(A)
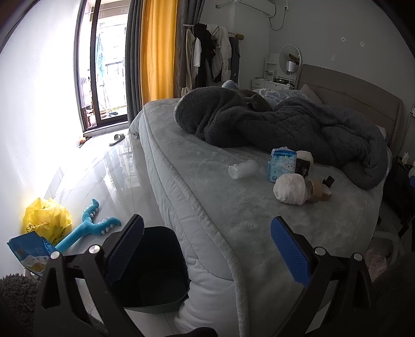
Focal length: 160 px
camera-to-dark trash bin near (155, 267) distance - 0.497 m
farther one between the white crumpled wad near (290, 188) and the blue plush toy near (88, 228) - The blue plush toy
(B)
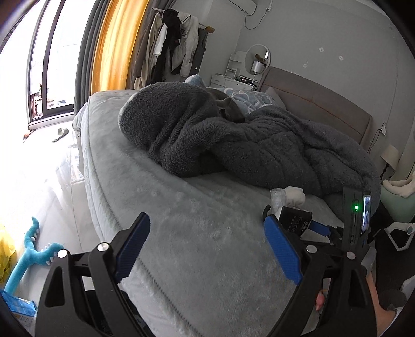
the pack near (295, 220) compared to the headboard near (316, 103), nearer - The pack
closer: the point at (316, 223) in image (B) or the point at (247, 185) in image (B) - The point at (316, 223) in image (B)
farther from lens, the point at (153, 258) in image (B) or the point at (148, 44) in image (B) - The point at (148, 44) in image (B)
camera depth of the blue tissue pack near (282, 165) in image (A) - 0.312 m
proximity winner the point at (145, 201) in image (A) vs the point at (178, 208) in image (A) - The point at (178, 208) in image (A)
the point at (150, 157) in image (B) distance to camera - 0.326 m
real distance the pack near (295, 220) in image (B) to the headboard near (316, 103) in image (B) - 1.829 m
